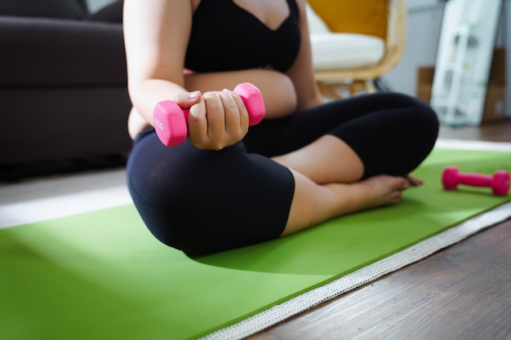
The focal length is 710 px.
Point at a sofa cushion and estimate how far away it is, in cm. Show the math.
Position in the image: (345, 50)
Opposite edges: (312, 50), (384, 50)
Size in the image = 384 - 312 = 72 px
True size ~ 30.7 cm
Depth = focal length * true size / size in the image = 710 * 30.7 / 72 = 302.7 cm
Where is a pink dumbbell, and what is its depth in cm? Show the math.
Position in the image: (179, 116)
Opposite edges: (154, 126), (263, 99)
Size in the image = sqrt((263 - 154)**2 + (126 - 99)**2) = 112 px
True size ~ 17.6 cm
Depth = focal length * true size / size in the image = 710 * 17.6 / 112 = 111.6 cm
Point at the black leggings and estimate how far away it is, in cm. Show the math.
Position in the image: (257, 181)
Opposite edges: (139, 210), (433, 115)
Size in the image = sqrt((433 - 139)**2 + (210 - 115)**2) = 309 px
True size ~ 60.4 cm
Depth = focal length * true size / size in the image = 710 * 60.4 / 309 = 138.8 cm
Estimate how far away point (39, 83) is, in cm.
235.3
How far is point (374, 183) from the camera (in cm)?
161.9
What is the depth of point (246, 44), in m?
1.544
